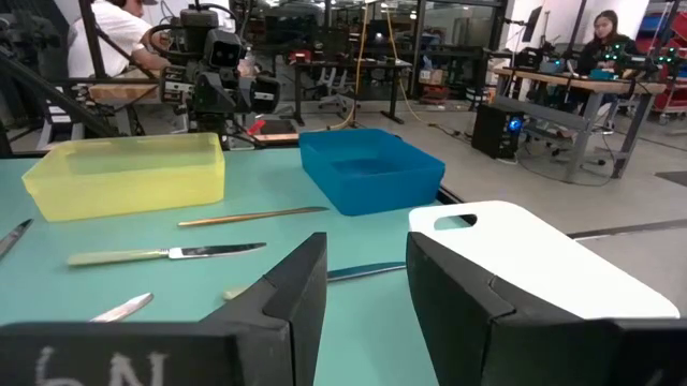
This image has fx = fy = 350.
If a spotlight crossed the photo starting at the left edge, would it light the blade @ column 220, row 250 before or after lighting the centre?
before
If a person described the pale-handled knife @ column 347, row 273 as being to the left of the blade @ column 220, row 250 here, did they make an error?
yes
